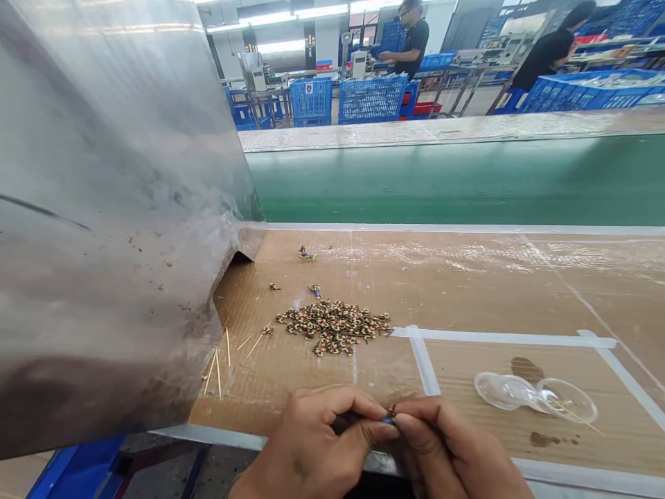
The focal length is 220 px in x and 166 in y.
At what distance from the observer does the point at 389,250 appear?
401mm

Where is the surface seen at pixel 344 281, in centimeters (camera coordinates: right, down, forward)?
(1.6, 6.6, 34.8)

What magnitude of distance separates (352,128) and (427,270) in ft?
3.071

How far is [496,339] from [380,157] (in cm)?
71.0

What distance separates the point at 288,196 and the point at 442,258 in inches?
15.76

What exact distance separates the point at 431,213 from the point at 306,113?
226.3 cm

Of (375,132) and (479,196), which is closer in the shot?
(479,196)

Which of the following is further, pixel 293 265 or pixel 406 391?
pixel 293 265

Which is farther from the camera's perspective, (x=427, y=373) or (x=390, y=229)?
(x=390, y=229)

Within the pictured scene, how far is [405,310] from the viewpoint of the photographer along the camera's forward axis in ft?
1.039

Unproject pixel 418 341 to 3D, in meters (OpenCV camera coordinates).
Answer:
(0.100, 0.146, 0.284)

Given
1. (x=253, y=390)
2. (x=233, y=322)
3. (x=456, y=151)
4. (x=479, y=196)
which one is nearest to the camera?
(x=253, y=390)

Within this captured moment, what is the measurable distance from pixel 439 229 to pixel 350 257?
0.196 meters

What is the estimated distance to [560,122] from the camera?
87.6 cm

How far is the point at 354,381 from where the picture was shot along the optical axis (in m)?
0.245

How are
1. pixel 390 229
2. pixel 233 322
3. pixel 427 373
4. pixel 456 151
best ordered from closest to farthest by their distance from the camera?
pixel 427 373 → pixel 233 322 → pixel 390 229 → pixel 456 151

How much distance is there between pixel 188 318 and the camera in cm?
19.6

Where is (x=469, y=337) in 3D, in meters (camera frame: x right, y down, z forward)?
(0.160, 0.140, 0.294)

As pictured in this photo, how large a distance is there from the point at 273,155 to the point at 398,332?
2.679ft

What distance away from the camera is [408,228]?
0.457 metres

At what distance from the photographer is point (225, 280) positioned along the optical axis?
339 mm

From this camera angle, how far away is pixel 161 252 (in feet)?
0.517

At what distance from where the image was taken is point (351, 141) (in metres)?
0.856
